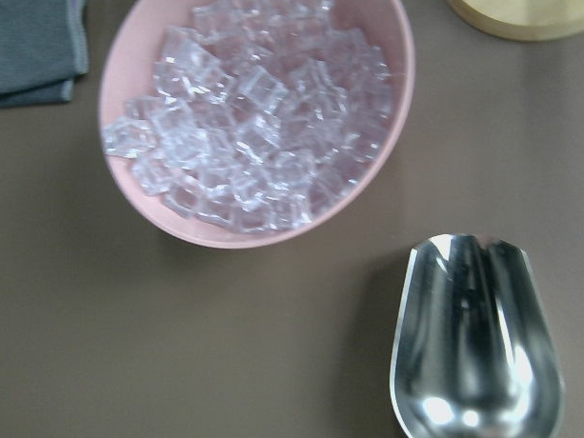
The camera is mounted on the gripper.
(1) How far from the camera would you say pixel (334, 420) is?
Solution: 12.2 in or so.
(2) Tell me by how much pixel (129, 228) is farther from the camera than pixel (451, 203).
Solution: Roughly 2.1 in.
(3) need distance pixel (544, 114) to pixel (451, 203)
Solution: Approximately 3.3 in.
(4) Distance of pixel (385, 325) from the lens?
Solution: Close to 12.0 in.
(5) How far off is pixel (274, 25) from whoever took this picture?
Solution: I'd say 12.1 in.
(6) Looking at this photo, what's the depth of pixel (203, 406)?
Solution: I'd say 13.0 in.
